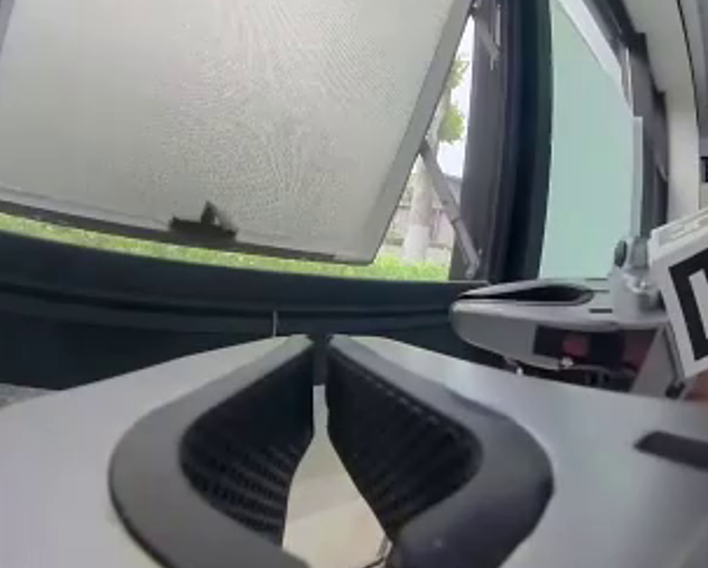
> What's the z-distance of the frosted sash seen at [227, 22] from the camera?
42.2 cm.
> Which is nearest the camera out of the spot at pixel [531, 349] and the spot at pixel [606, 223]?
The spot at pixel [531, 349].
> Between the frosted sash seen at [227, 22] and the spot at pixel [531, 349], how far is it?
57.6 cm.
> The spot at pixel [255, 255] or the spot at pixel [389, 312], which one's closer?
The spot at pixel [389, 312].
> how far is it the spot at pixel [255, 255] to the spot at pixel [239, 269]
36.1 cm.
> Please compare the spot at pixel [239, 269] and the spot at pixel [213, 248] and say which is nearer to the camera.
The spot at pixel [239, 269].
